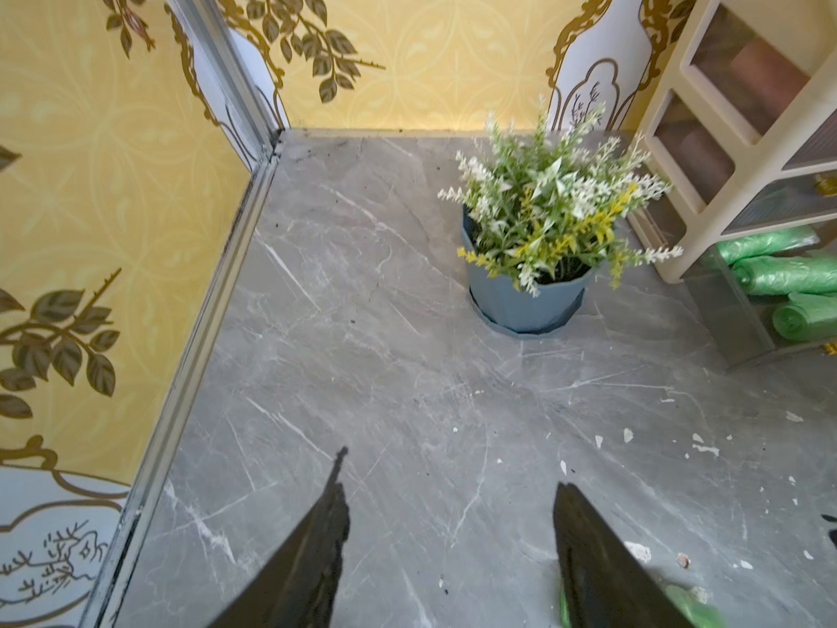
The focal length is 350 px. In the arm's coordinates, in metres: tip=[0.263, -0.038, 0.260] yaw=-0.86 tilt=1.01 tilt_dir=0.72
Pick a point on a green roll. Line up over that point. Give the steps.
Green roll: at (814, 317)
Where the gripper would land: (448, 521)
Gap right in the picture ≈ 0.359 m
Gap up in the picture ≈ 0.161 m
Picture right, in the arm's axes = (cos(yaw), sin(yaw)) = (cos(-0.86), sin(-0.86)) = (0.652, -0.758)
Picture up, in the arm's axes = (-sin(yaw), cos(yaw)) = (0.758, 0.652)
Move = gap right × picture right + gap up × picture up = 0.359 × (0.652, -0.758) + 0.161 × (0.758, 0.652) = (0.356, -0.167) m
Goal = tip + move = (0.263, -0.038) + (0.356, -0.167) = (0.619, -0.205) m
Length of the move = √(0.356² + (-0.167)²) = 0.393 m
Already lined up (within 0.02 m)? 0.393 ≥ 0.02, so no
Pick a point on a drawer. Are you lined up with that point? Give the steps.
Drawer: at (800, 201)
Where the gripper would land: (448, 521)
Gap right in the picture ≈ 0.328 m
Gap up in the picture ≈ 0.239 m
Picture right, in the arm's axes = (cos(yaw), sin(yaw)) = (cos(-0.86), sin(-0.86)) = (0.652, -0.758)
Picture up, in the arm's axes = (-sin(yaw), cos(yaw)) = (0.758, 0.652)
Move = gap right × picture right + gap up × picture up = 0.328 × (0.652, -0.758) + 0.239 × (0.758, 0.652) = (0.395, -0.093) m
Goal = tip + move = (0.263, -0.038) + (0.395, -0.093) = (0.658, -0.131) m
Length of the move = √(0.395² + (-0.093)²) = 0.406 m
Lined up (within 0.02 m)? 0.406 ≥ 0.02, so no
